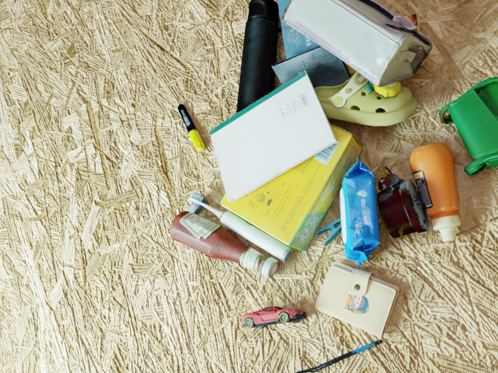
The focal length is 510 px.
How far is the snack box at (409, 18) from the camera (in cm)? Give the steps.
Edges: (346, 66), (418, 19)
Actual size across the view ≈ 15.1 cm
Size in the image = √((418 − 346)² + (66 − 19)²) = 86 px
Distance = focal length × actual size / size in the image = 510 × 15.1 / 86 = 89.5 cm
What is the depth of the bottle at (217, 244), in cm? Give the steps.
Edges: (173, 220), (276, 271)
Actual size across the view ≈ 19.9 cm
Size in the image = √((276 − 173)² + (271 − 220)²) = 115 px
Distance = focal length × actual size / size in the image = 510 × 19.9 / 115 = 88.3 cm
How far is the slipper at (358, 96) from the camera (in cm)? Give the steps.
Edges: (315, 88), (417, 109)
Actual size across the view ≈ 17.0 cm
Size in the image = √((417 − 315)² + (109 − 88)²) = 104 px
Distance = focal length × actual size / size in the image = 510 × 17.0 / 104 = 83.4 cm
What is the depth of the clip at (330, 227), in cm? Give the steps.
Edges: (316, 234), (339, 217)
Actual size across the view ≈ 4.8 cm
Size in the image = √((339 − 316)² + (234 − 217)²) = 29 px
Distance = focal length × actual size / size in the image = 510 × 4.8 / 29 = 84.4 cm
